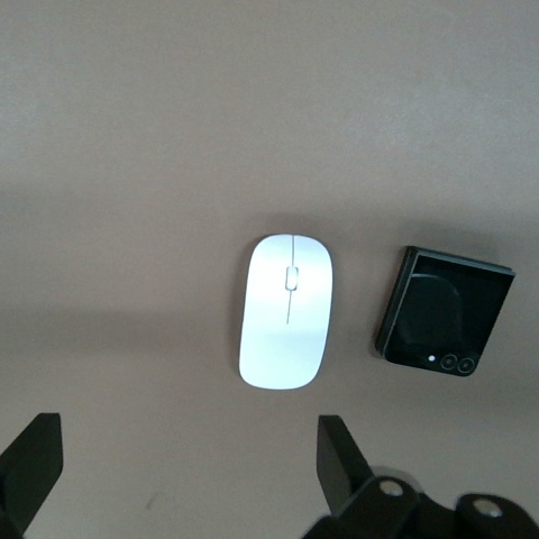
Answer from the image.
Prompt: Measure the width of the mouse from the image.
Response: 5.6 cm

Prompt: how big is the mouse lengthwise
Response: 10.7 cm

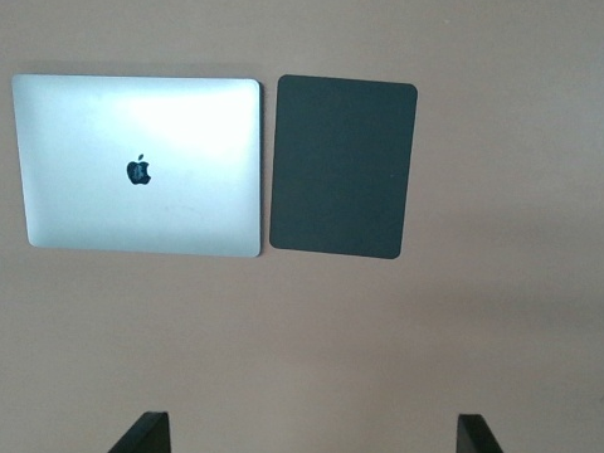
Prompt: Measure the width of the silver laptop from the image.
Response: 21.0 cm

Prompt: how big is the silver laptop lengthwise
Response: 30.4 cm

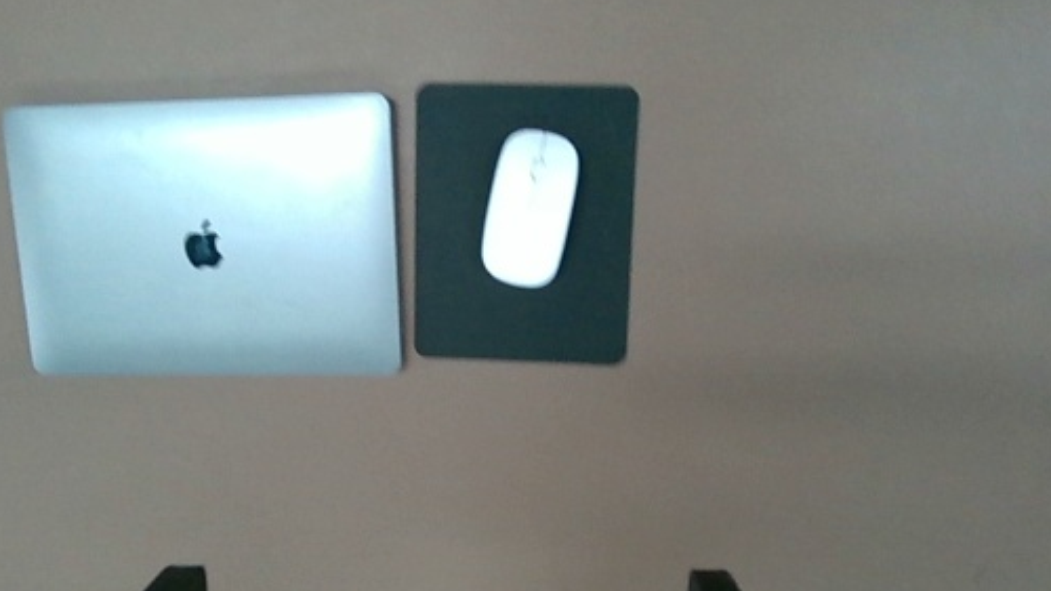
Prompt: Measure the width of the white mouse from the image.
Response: 6.2 cm

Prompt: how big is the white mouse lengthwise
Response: 11.4 cm

